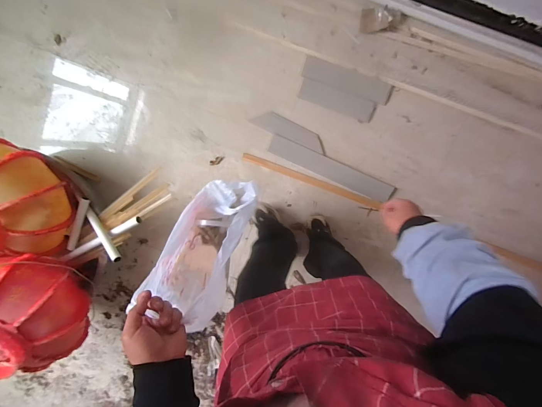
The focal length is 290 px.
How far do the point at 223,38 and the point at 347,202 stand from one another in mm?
763

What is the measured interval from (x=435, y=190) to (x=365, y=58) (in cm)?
55.3

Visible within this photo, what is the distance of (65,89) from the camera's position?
1.167 m

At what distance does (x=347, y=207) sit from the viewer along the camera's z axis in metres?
1.126

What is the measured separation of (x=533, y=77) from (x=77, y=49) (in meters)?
1.659

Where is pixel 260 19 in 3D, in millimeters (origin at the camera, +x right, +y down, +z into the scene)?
(-37, -658, 1043)

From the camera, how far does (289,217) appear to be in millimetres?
1152

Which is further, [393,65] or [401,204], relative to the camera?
[393,65]

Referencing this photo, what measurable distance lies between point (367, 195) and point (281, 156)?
36.0 centimetres

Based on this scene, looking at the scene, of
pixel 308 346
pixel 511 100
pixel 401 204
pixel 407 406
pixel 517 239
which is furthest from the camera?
pixel 517 239

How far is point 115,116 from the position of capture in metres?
1.159

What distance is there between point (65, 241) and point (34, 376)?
2.618 feet

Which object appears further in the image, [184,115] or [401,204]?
[184,115]

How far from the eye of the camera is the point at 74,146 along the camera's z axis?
123.8 centimetres

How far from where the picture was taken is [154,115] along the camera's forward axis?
1145 millimetres

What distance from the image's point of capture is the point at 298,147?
3.636 ft

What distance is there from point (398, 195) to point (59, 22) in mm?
1459

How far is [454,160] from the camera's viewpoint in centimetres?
108.4

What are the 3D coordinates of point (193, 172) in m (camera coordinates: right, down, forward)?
(-0.306, -0.123, 1.153)

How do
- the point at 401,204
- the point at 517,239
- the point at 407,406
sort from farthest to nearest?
the point at 517,239
the point at 401,204
the point at 407,406

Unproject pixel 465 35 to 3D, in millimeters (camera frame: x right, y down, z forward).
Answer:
(655, -565, 983)

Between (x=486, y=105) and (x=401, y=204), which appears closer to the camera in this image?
(x=401, y=204)

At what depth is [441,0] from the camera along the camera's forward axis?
3.150 feet
